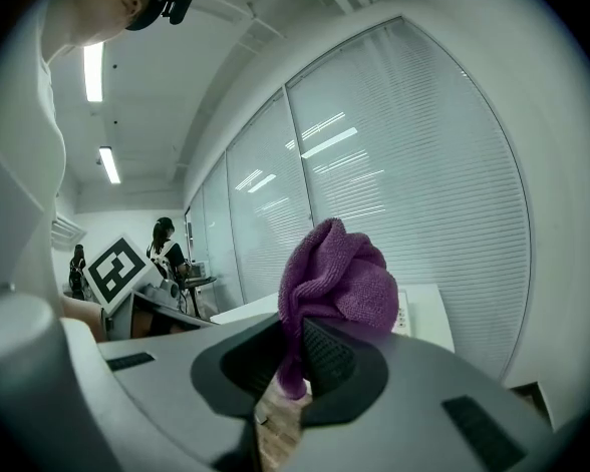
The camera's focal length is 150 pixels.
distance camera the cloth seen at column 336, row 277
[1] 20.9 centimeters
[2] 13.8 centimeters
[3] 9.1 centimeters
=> 3
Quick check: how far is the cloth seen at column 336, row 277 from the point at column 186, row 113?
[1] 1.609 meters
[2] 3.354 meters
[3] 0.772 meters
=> 2
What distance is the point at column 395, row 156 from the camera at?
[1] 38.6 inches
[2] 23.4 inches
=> 2
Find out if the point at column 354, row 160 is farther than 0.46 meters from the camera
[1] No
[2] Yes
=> 2
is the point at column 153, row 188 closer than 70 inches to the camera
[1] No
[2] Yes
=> 1
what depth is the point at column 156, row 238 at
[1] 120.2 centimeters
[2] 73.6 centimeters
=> 1
